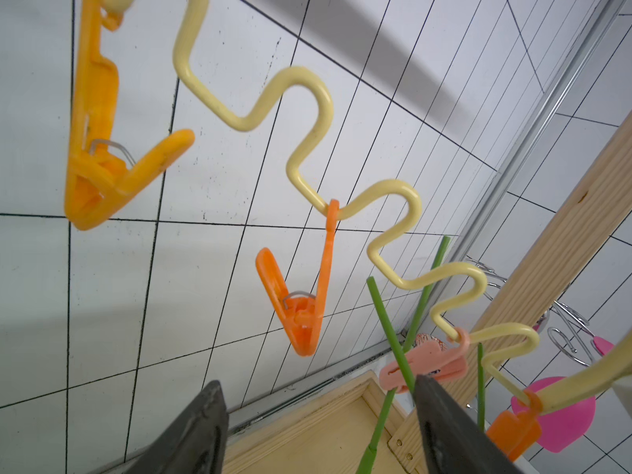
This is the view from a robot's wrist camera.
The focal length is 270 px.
Can you tell how much farther the camera is from the spot at x=521, y=172 than from the spot at x=204, y=439? A rough figure will do. Say it as you would aloud.

Fifty-one centimetres.

If I'm looking through this camera, how far away is the spot at x=52, y=33? A rough figure will do. Say it as you would aloud.

Thirteen centimetres.

For this image, determine the depth of the spot at x=205, y=270. A rough figure will do. Say it as you would aloud.

Twenty-six centimetres.

How far does the spot at x=205, y=284 lie from the point of view of this shot? A rough figure will do. Say it as you would aloud.

Twenty-seven centimetres.

What is the distance between the camera and the spot at x=456, y=90? A rough figure will do. Say it as you would aloud.

Thirty-six centimetres.

Find the depth of the spot at x=567, y=182. A rough figure will do. Say it as you would aloud.

Fifty-three centimetres.

